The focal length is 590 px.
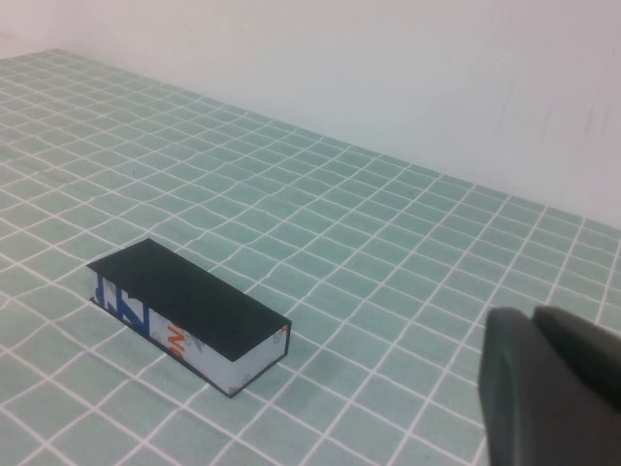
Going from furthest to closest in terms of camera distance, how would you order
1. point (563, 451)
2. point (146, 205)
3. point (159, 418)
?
point (146, 205), point (159, 418), point (563, 451)

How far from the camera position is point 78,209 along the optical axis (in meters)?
0.638

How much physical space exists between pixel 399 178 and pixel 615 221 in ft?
0.865

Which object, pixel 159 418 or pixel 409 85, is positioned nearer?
pixel 159 418

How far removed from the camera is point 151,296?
454 millimetres

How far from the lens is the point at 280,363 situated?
46.4 centimetres

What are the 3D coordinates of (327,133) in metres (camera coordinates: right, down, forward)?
(0.028, -0.166, 0.870)

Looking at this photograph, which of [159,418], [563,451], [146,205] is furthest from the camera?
[146,205]

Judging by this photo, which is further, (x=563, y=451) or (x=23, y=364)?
(x=23, y=364)

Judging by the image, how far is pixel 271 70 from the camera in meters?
0.863

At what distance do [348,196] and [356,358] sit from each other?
0.946 ft

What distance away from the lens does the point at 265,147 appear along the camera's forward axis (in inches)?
32.63

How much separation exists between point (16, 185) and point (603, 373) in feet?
2.278

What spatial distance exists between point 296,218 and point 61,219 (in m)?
0.248

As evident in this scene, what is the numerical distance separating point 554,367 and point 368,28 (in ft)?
2.375

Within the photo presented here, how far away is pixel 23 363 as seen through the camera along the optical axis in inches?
17.29

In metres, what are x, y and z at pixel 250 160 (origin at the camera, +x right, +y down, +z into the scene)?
(-0.077, -0.114, 0.787)

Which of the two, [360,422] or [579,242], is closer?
[360,422]

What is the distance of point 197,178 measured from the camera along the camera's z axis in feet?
2.388

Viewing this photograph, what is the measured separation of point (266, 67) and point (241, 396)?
1.879 feet

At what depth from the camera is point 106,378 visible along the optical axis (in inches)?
17.06

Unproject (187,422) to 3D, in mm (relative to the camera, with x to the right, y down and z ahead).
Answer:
(-83, 122, 406)

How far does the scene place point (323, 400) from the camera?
0.436 meters
